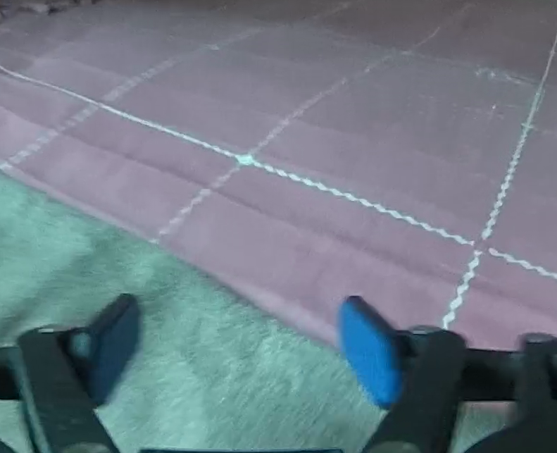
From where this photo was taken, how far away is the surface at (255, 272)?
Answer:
11.3 inches
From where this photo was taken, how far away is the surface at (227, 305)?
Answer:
10.3 inches
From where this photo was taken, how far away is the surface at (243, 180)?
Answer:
14.1 inches
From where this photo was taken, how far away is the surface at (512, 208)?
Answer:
12.9 inches
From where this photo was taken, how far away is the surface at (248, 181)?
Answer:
14.1 inches
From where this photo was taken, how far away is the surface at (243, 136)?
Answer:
16.0 inches
